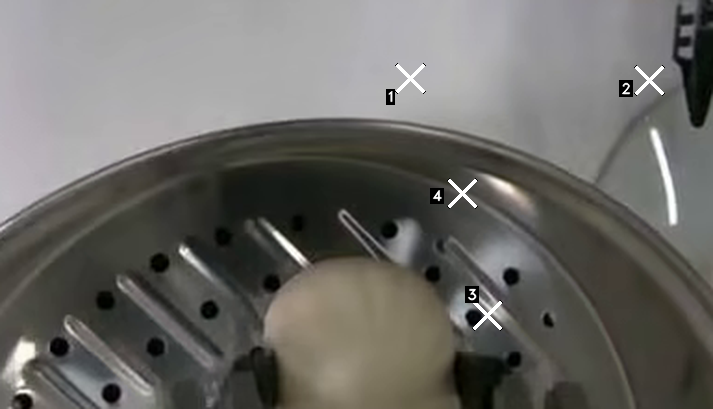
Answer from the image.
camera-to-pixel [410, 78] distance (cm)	38.9
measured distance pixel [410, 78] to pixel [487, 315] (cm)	19.1
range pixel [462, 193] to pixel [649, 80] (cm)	26.1
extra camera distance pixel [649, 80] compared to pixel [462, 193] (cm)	18.9
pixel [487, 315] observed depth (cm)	24.5
